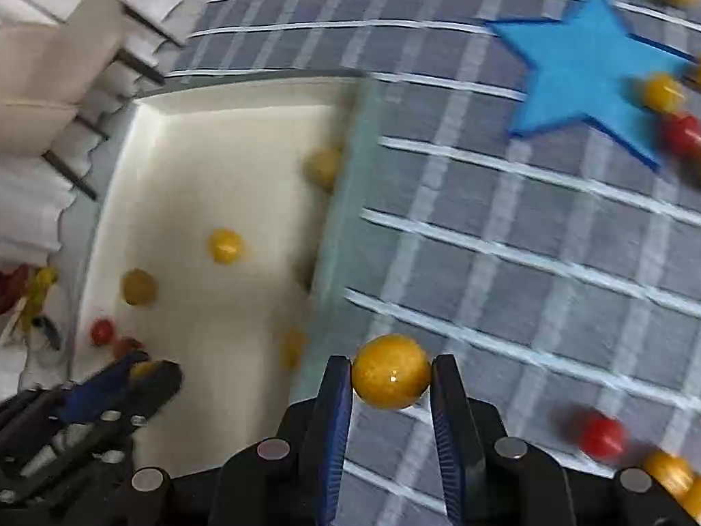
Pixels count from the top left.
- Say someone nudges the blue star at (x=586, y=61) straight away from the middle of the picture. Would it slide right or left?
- right
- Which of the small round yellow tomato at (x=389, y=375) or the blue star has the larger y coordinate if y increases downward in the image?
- the small round yellow tomato
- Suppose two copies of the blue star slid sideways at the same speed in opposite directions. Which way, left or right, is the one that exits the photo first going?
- right
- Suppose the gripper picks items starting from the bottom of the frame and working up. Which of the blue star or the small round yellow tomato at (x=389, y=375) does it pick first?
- the small round yellow tomato
